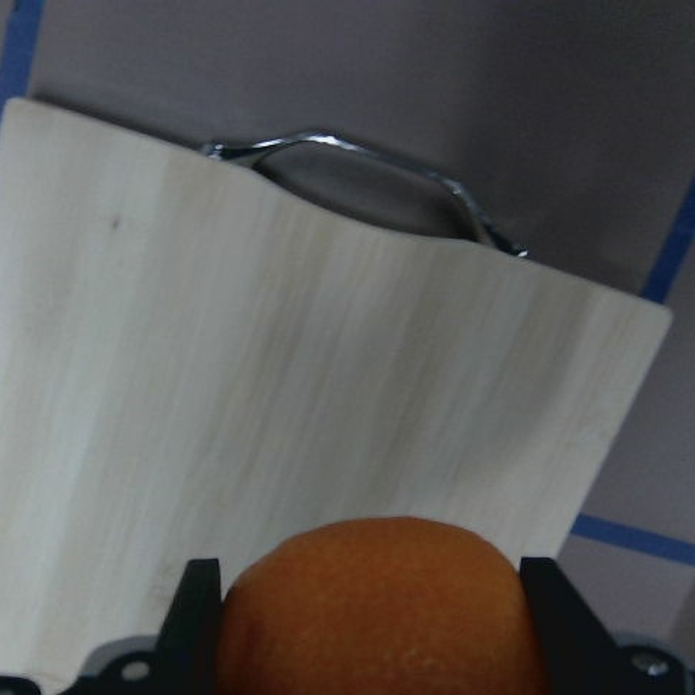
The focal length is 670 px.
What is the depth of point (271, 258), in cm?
23.4
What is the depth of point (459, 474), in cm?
25.9
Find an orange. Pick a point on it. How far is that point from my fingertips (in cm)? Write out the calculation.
Where the fingertips would meet: at (365, 591), depth ~ 16.0 cm
Orange: at (362, 607), depth ~ 13.3 cm
Forward = object depth - fingertip depth = 13.3 - 16.0 = -2.7 cm
Right of the fingertips ~ -0.3 cm
Down from the fingertips ~ -0.7 cm
Straight-line distance = sqrt(forward**2 + right**2 + down**2) = sqrt((-2.7)**2 + (-0.3)**2 + (-0.7)**2) = 2.8 cm
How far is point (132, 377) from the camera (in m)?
0.243
